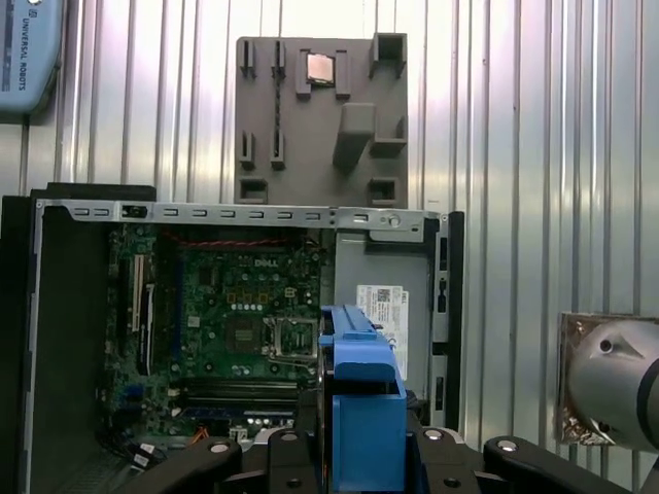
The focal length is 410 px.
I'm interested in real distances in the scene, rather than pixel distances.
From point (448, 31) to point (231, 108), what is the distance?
11.38 inches

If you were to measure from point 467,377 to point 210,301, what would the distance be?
0.32 metres

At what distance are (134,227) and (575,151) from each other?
21.50 inches

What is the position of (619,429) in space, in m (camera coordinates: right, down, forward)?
(0.319, 0.193, 0.441)

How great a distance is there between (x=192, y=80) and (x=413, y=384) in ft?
1.40

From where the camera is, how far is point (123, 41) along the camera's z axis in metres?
0.49

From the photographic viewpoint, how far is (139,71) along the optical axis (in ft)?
1.61

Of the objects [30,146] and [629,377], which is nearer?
[629,377]

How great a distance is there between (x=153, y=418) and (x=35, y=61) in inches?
16.64

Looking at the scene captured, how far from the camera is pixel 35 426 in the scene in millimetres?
317

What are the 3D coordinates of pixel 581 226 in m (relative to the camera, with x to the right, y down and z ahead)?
(0.318, -0.033, 0.507)

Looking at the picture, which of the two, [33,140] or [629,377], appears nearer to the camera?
[629,377]

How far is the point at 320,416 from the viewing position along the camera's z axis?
12.8cm

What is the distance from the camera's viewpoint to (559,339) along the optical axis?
1.653 ft

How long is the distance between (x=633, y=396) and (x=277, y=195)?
437 millimetres

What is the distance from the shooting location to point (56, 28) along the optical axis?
0.46 meters

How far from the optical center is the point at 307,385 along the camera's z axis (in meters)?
0.47

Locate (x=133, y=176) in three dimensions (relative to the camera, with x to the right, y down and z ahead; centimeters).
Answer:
(-23.3, -9.2, 48.7)

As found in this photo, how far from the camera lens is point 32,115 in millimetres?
485

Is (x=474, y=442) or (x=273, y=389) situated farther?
(x=474, y=442)

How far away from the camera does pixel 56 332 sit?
1.136 feet
